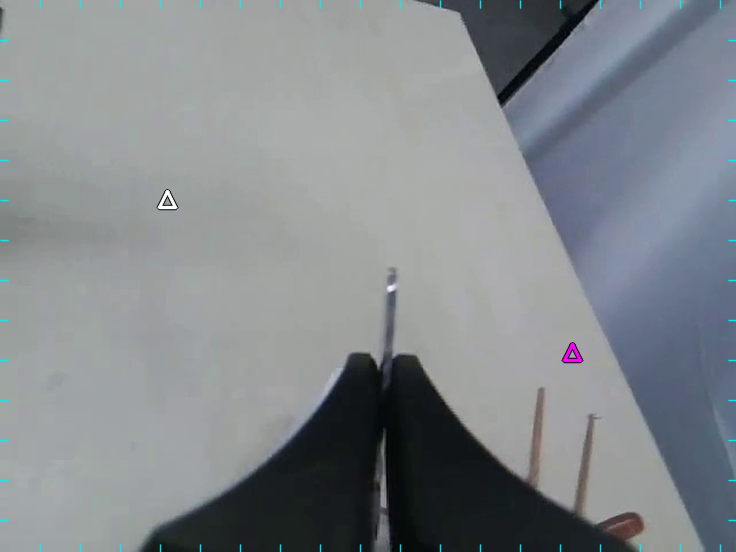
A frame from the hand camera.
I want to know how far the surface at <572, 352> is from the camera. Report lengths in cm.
61.5cm

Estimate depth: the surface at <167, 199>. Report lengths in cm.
47.0cm

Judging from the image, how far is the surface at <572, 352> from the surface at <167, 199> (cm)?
43.9cm

